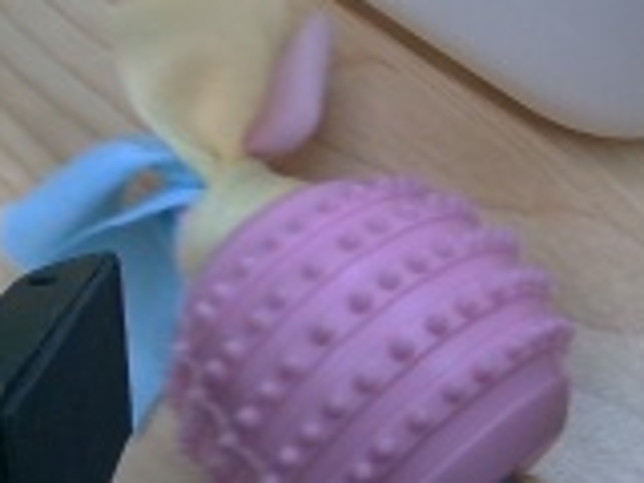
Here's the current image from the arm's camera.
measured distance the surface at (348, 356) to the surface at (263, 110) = 6.1 centimetres.
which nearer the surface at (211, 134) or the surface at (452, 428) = The surface at (452, 428).
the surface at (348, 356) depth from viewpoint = 10.6 centimetres.
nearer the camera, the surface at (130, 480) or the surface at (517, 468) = The surface at (517, 468).
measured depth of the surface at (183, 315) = 10.0 centimetres.
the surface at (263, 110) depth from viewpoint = 15.4 centimetres.
